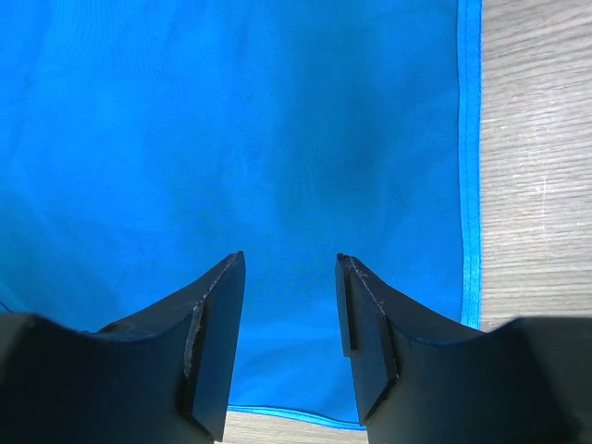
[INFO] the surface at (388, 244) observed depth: 7.3in
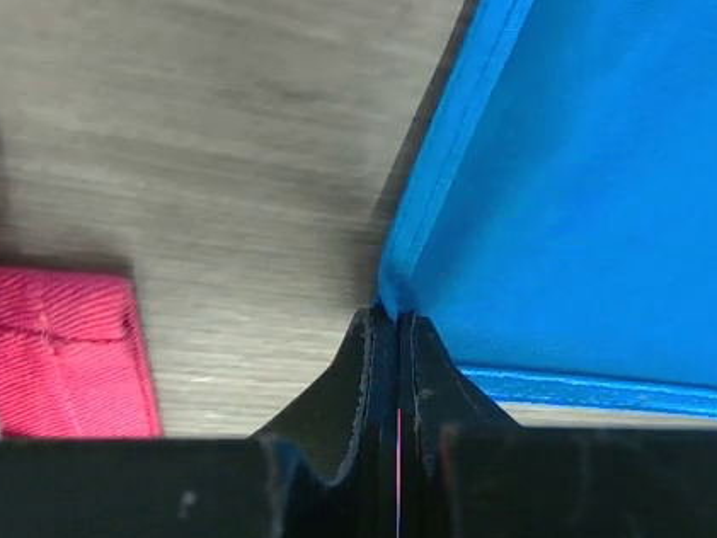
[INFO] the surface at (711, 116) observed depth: 5.4in
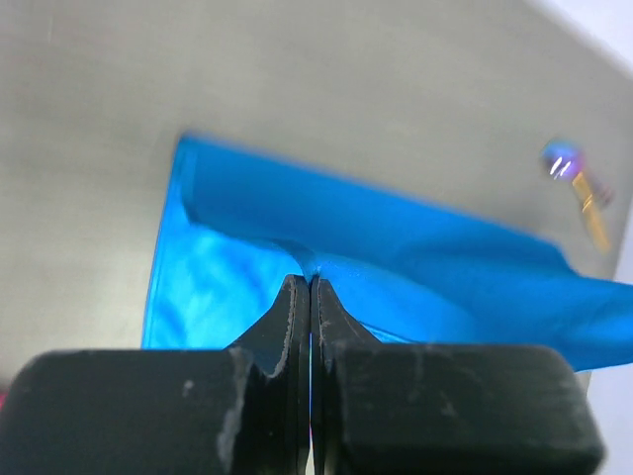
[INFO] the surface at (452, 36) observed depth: 16.5in
